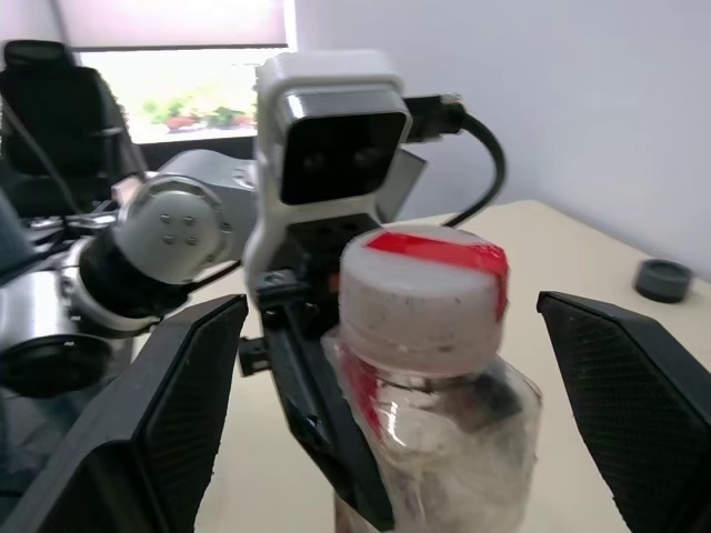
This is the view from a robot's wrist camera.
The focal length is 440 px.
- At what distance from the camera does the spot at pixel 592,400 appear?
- 82 mm
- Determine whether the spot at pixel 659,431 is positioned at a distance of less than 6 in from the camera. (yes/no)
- yes
